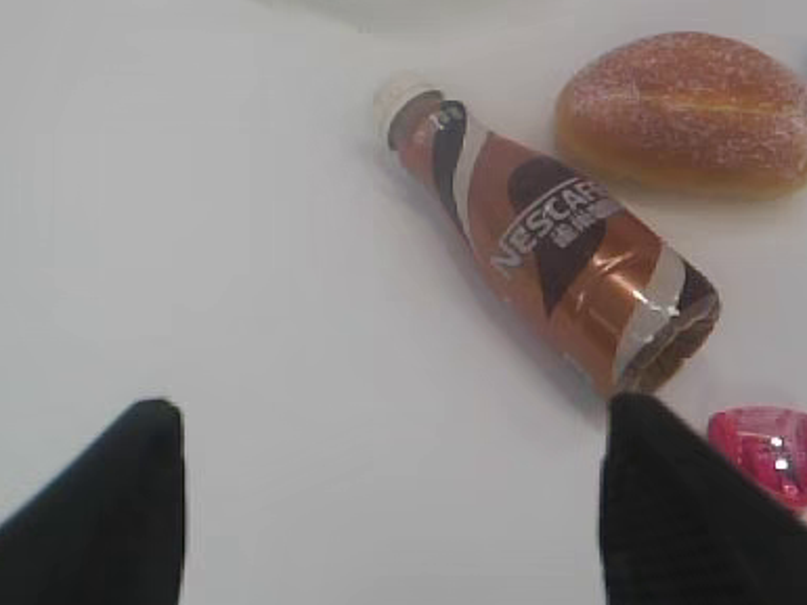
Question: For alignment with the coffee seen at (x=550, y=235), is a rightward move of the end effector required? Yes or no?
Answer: yes

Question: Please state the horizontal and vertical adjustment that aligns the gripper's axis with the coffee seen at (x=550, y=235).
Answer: 6.1 cm right, then 7.5 cm down

